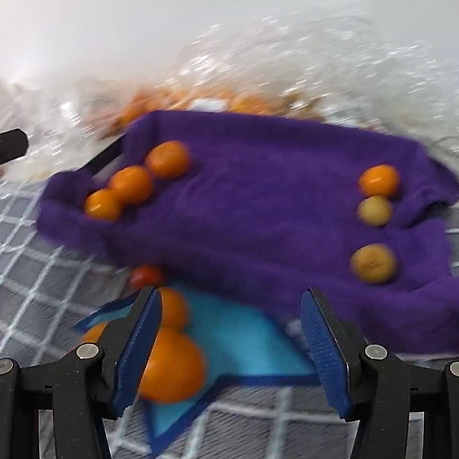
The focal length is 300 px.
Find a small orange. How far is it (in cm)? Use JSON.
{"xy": [132, 184], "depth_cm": 25.8}
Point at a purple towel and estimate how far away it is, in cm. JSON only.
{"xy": [259, 224], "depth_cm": 23.8}
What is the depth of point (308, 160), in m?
0.300
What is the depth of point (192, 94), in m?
0.396
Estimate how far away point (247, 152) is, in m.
0.323
